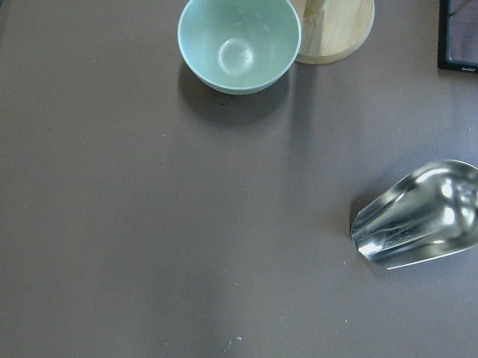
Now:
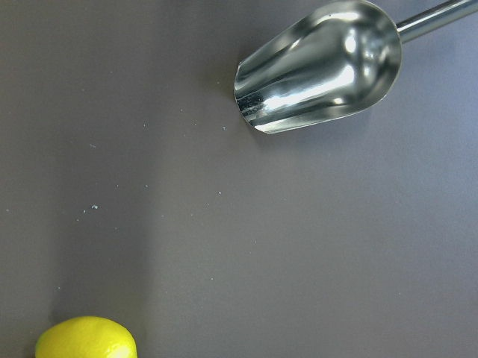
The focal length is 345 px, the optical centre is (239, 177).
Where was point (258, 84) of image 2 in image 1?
[372, 229]
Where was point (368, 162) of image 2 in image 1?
[474, 288]
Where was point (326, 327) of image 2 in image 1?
out of view
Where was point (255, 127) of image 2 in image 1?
[371, 262]
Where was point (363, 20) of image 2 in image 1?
[456, 173]
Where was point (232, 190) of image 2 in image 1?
[356, 319]
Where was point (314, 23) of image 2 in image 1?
[415, 180]
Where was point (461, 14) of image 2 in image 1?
out of view
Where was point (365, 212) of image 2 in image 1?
out of view
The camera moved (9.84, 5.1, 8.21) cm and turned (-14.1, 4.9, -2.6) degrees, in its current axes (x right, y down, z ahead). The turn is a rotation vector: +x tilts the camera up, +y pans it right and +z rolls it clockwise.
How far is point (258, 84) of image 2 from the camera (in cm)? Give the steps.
In image 1: (372, 229)
Lens distortion: small
With the camera's turn undone = (372, 229) rotated by (14.1, -4.9, 2.6) degrees = (338, 148)
Shift in x = 338 − 258 = 80 px
Pixels from centre = 338 − 239 = 99 px
Depth = (focal length × move right − pixels from centre × move ahead) ÷ shift = (345 × 9.84 − 99 × 8.21) ÷ 80 = (3394.8 − 812.79) ÷ 80 = 2582.01 ÷ 80 = 32.3 cm
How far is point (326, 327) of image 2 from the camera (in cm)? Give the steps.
In image 1: out of view, so can't triangulate
Depth ≈ 36.7 cm
